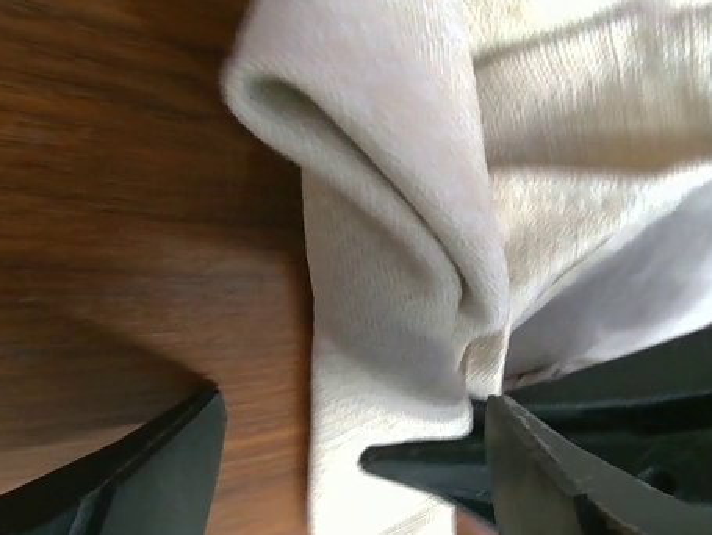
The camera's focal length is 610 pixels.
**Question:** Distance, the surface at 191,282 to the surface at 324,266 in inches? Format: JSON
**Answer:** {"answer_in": 1.0}

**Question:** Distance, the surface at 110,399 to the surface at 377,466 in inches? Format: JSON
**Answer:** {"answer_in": 3.2}

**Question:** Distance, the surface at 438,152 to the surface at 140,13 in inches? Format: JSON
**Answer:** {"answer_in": 1.8}

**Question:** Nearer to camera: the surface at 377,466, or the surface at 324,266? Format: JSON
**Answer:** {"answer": "surface at 324,266"}

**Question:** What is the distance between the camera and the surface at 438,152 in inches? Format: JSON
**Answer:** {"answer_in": 3.8}

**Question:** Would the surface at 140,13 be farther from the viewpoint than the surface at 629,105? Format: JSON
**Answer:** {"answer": false}

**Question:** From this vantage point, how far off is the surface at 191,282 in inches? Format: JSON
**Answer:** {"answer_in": 4.7}

